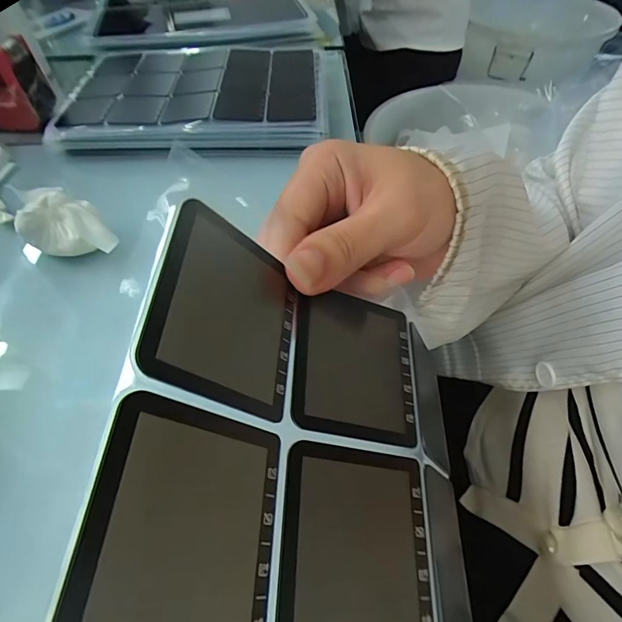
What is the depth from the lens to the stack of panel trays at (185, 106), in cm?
46.3
